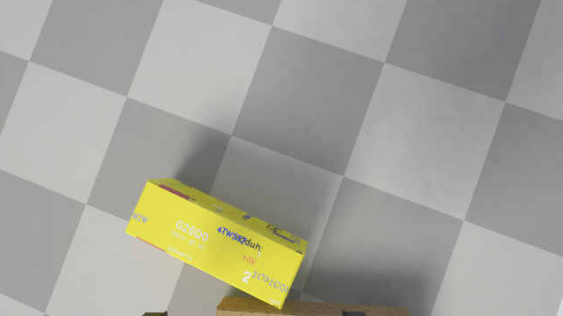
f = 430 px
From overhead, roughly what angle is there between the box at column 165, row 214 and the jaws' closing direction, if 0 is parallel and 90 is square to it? ~24 deg
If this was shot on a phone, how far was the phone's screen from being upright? ~84 deg
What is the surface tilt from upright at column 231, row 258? ~90 deg
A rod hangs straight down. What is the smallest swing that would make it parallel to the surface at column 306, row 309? ~0 deg
